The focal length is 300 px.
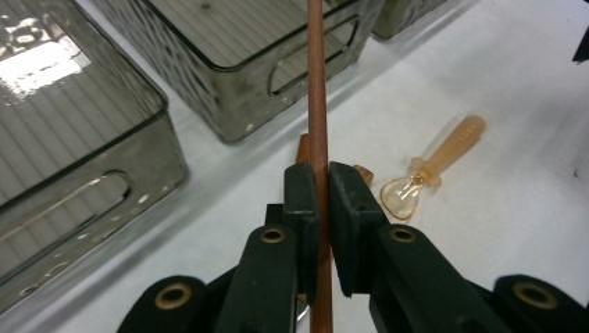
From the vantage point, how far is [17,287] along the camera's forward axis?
0.146 m

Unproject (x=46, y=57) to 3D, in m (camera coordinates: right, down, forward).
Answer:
(-0.188, -0.083, 0.227)

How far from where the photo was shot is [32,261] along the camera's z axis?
140 millimetres

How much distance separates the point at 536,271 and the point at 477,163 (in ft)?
0.280

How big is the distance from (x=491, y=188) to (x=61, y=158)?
30.6 cm

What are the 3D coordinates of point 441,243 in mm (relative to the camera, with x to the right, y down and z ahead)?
(101, 53, 206)

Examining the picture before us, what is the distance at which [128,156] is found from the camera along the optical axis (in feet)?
0.446

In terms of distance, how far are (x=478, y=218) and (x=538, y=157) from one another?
9.1 cm

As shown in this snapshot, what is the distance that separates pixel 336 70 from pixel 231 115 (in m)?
0.112

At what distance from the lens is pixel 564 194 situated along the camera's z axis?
0.239 m

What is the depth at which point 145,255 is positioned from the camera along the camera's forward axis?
0.177 m

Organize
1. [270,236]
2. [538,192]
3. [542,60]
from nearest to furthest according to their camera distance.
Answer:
[270,236] → [538,192] → [542,60]

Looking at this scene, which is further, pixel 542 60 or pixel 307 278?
pixel 542 60

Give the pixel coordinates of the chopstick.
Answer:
(317,104)

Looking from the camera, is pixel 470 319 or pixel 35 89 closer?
pixel 470 319

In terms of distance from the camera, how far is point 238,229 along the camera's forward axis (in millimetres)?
192

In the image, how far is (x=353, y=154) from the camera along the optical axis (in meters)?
0.228

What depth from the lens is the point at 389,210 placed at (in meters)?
0.211
